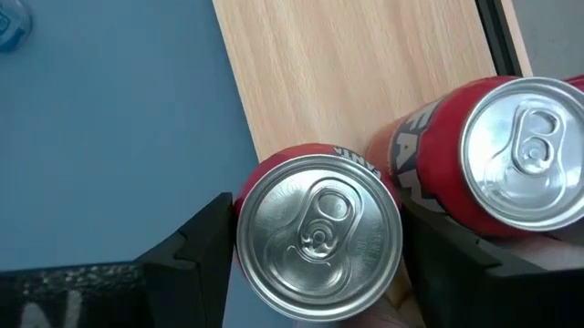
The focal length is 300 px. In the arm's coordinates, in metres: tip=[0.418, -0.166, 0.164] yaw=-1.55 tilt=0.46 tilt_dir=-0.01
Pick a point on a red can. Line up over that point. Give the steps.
Red can: at (318, 239)
Where the gripper would land: (322, 216)
Gap right in the picture ≈ -0.003 m
Gap up in the picture ≈ -0.006 m
Picture right, in the arm's axes = (cos(yaw), sin(yaw)) = (cos(-1.55), sin(-1.55)) = (0.021, -1.000)
Picture up, in the arm's axes = (-sin(yaw), cos(yaw)) = (1.000, 0.021)
Move = gap right × picture right + gap up × picture up = -0.003 × (0.021, -1.000) + (-0.006) × (1.000, 0.021) = (-0.006, 0.003) m
Goal = tip + move = (0.418, -0.166) + (-0.006, 0.003) = (0.412, -0.163) m
Distance to move = √((-0.006)² + 0.003²) = 0.007 m
Already lined up (within 0.02 m)? 0.007 < 0.02, so yes
